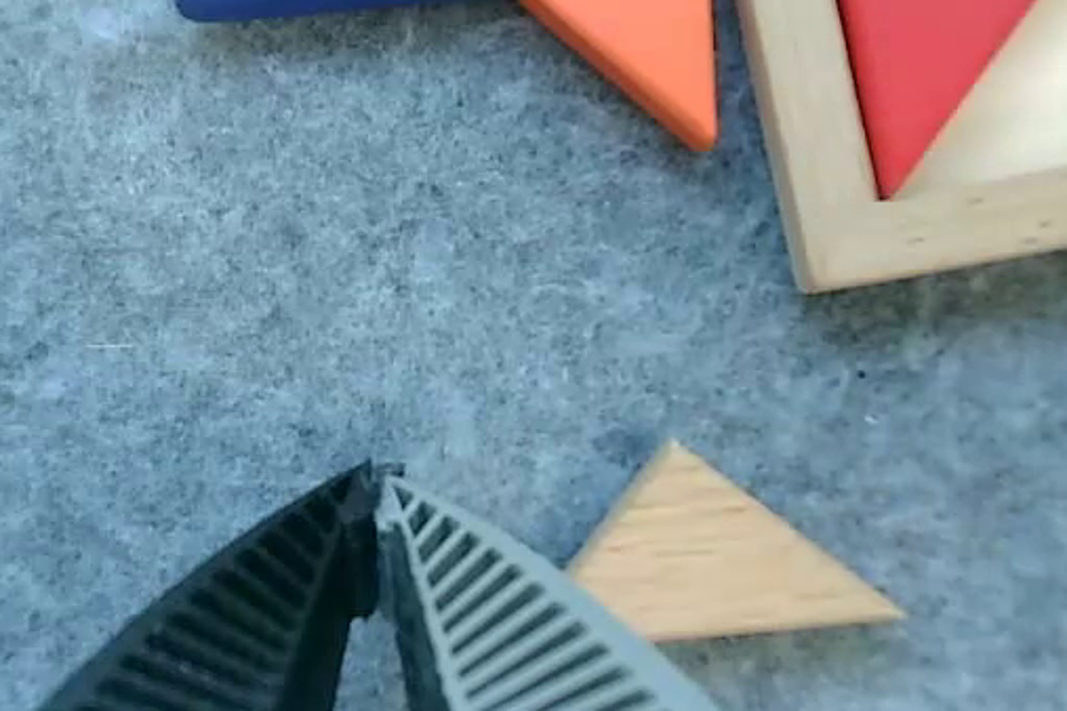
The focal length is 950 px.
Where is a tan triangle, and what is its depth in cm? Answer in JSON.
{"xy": [687, 558], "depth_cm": 11.6}
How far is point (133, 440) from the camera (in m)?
0.133
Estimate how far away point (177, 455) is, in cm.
13.2
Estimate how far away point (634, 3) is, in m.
0.119
